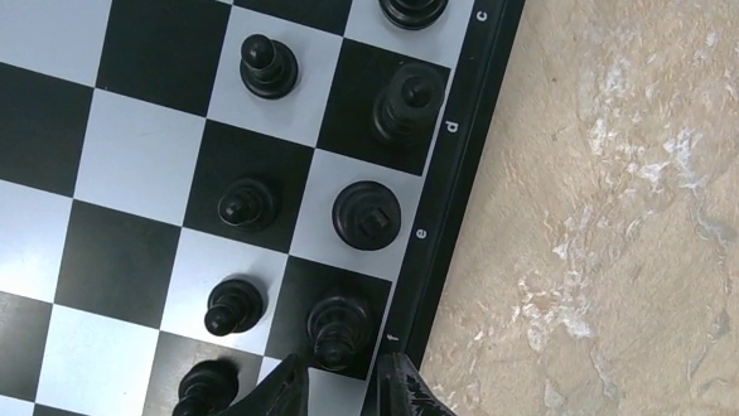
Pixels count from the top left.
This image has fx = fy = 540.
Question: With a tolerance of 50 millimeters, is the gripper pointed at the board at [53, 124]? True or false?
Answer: False.

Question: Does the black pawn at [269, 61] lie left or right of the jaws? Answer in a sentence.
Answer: In the photo, the black pawn at [269, 61] is found to the left of the gripper.

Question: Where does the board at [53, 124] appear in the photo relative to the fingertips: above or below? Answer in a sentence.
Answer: In the photo, the board at [53, 124] is above the fingertips.

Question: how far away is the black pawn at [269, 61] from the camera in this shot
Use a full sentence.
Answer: The camera's distance to the black pawn at [269, 61] comes out to 131 millimeters.

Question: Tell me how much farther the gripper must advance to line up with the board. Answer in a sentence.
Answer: The forward offset of the board from the gripper's fingertips along the gripper's axis is 51 millimeters.

